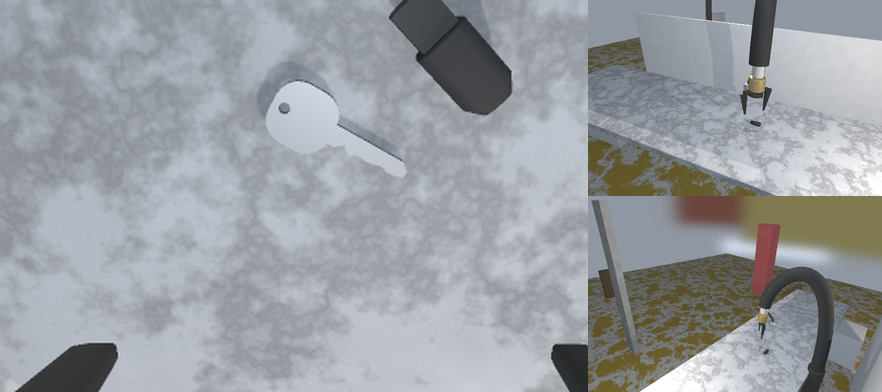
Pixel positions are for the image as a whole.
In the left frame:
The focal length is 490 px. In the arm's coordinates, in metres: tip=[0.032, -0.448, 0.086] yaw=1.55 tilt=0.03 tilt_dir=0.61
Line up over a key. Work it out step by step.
Key: at (320, 126)
Where the gripper would land: (331, 165)
Offset right in the picture: about -0.003 m
Offset up in the picture: about 0.016 m
Picture right, in the arm's axes = (cos(yaw), sin(yaw)) = (cos(1.55), sin(1.55)) = (0.021, 1.000)
Picture up, in the arm's axes = (-sin(yaw), cos(yaw)) = (-1.000, 0.021)
Move = offset right * picture right + offset up * picture up = -0.003 * (0.021, 1.000) + 0.016 * (-1.000, 0.021) = (-0.016, -0.003) m
Target = tip + move = (0.032, -0.448) + (-0.016, -0.003) = (0.016, -0.451) m
Distance to move = sqrt((-0.016)^2 + (-0.003)^2) = 0.016 m
Lined up before moving (within 0.02 m)? 0.016 < 0.02, so yes
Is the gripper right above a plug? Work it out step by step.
Plug: at (453, 53)
Where the gripper would land: (331, 165)
Offset right in the picture: about 0.038 m
Offset up in the picture: about 0.043 m
Picture right, in the arm's axes = (cos(yaw), sin(yaw)) = (cos(1.55), sin(1.55)) = (0.021, 1.000)
Picture up, in the arm's axes = (-sin(yaw), cos(yaw)) = (-1.000, 0.021)
Move = offset right * picture right + offset up * picture up = 0.038 * (0.021, 1.000) + 0.043 * (-1.000, 0.021) = (-0.042, 0.039) m
Target = tip + move = (0.032, -0.448) + (-0.042, 0.039) = (-0.010, -0.409) m
Distance to move = sqrt((-0.042)^2 + 0.039^2) = 0.057 m
Lined up (within 0.02 m)? 0.057 >= 0.02, so no
